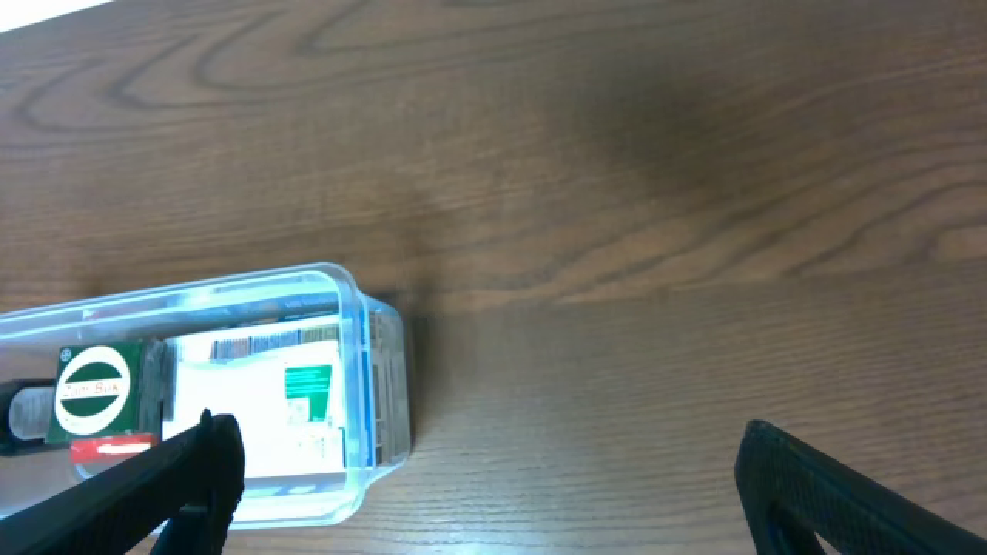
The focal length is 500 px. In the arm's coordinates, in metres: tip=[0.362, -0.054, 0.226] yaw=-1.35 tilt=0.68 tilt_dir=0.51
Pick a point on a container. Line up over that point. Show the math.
Container: pixel (310, 498)
Going straight down, the gripper lands at: (574, 407)
Error right in the picture ~ -0.144 m
Error up in the picture ~ -0.050 m
Picture right, in the arm's axes = (cos(yaw), sin(yaw)) = (cos(-1.35), sin(-1.35)) = (0.219, -0.976)
Picture up, in the arm's axes = (-sin(yaw), cos(yaw)) = (0.976, 0.219)
Move = error right * picture right + error up * picture up = -0.144 * (0.219, -0.976) + (-0.050) * (0.976, 0.219) = (-0.080, 0.130) m
New position = tip + move = (0.362, -0.054) + (-0.080, 0.130) = (0.282, 0.076) m
Distance to move = sqrt((-0.080)**2 + 0.130**2) = 0.153 m
Lined up to begin with (within 0.02 m)? 0.153 >= 0.02, so no
